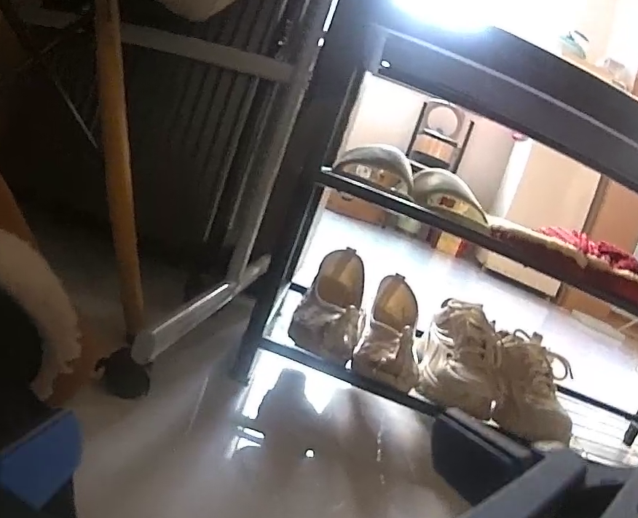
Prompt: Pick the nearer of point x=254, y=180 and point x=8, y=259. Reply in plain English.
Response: Looking at point x=254, y=180 and point x=8, y=259, what sits nearer the lens is point x=8, y=259.

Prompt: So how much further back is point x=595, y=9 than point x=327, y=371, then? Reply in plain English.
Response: From the camera, point x=595, y=9 is more distant than point x=327, y=371 by 239.8 cm.

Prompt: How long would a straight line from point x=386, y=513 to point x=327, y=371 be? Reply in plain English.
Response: Point x=327, y=371 lies at a distance from point x=386, y=513 of about 18.8 cm.

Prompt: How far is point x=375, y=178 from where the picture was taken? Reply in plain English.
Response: From the viewpoint of this photo, point x=375, y=178 is 65.7 cm away.

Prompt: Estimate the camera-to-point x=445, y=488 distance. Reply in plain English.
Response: The range from the camera to point x=445, y=488 is 54.4 cm.

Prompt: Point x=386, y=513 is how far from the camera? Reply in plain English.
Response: The range from the camera to point x=386, y=513 is 46.3 cm.

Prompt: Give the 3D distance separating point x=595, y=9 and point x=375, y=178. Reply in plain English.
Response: As the crow flies, point x=595, y=9 to point x=375, y=178 is 335.2 cm.

